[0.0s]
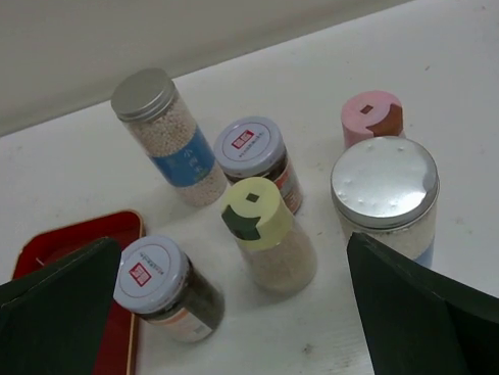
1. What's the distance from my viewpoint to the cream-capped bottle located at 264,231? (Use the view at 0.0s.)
about 28.6cm
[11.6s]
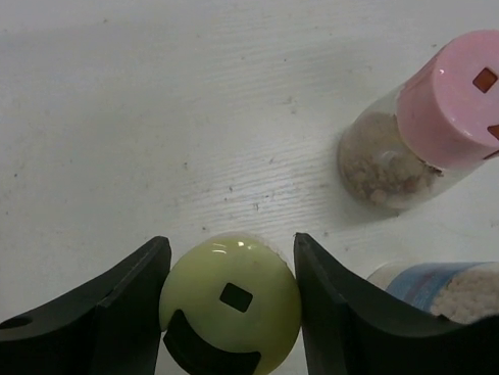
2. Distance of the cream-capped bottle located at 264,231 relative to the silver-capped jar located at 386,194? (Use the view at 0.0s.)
about 9.5cm
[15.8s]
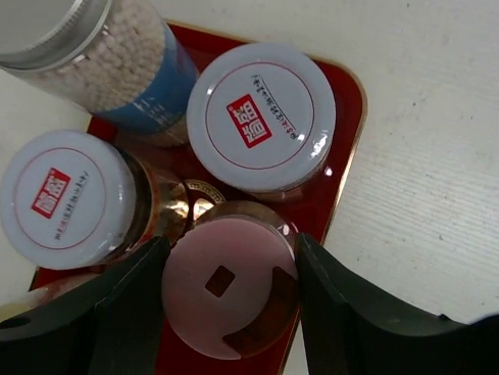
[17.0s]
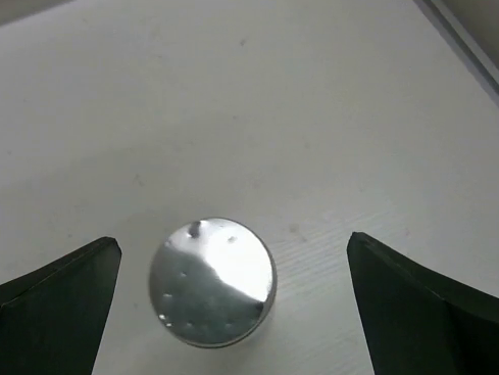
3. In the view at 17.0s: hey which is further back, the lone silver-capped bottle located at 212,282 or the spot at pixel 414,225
the spot at pixel 414,225
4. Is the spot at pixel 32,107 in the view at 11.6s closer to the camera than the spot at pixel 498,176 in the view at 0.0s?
yes
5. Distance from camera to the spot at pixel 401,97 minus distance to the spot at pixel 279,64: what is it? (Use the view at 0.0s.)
about -10.4cm
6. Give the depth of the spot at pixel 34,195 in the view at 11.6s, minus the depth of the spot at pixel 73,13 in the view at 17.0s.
-20.7cm
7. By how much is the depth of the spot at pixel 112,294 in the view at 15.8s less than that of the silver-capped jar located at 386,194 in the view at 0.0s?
13.2cm
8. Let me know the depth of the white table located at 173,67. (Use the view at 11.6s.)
about 25.7cm
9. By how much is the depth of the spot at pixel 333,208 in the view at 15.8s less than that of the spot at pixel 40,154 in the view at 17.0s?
13.9cm
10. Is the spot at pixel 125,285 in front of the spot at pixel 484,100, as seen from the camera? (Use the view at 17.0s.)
yes
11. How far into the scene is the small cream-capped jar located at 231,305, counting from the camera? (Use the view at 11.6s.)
about 11.6cm
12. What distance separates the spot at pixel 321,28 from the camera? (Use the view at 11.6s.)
about 26.7cm
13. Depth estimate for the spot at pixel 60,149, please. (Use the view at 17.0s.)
about 37.9cm
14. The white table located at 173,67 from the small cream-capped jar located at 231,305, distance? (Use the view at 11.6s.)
about 18.5cm
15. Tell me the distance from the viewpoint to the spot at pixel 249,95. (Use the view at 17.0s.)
about 39.3cm
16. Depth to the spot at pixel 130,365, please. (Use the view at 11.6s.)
about 9.5cm
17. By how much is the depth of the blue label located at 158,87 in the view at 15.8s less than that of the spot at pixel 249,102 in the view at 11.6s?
6.9cm
